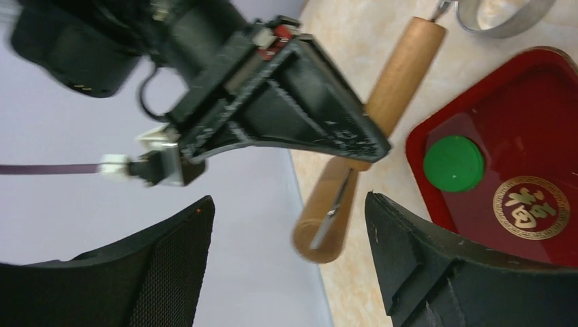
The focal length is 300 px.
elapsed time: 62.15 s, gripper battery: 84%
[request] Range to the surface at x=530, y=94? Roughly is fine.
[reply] 0.26 m
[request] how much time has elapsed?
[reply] 62.15 s have elapsed.
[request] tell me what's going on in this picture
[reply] a black robot gripper is at a wooden-handled tool over a pale surface, next to a red tray with a round green object in it.
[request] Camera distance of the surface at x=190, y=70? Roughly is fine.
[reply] 0.17 m
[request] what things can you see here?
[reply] there's a black robot gripper, a tool with a wooden handle, a curved metal piece, a red tray with a gold emblem and a round green object.
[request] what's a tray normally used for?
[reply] a tray is normally used for holding or carrying things like food and small items.
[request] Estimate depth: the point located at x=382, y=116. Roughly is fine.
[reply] 0.16 m
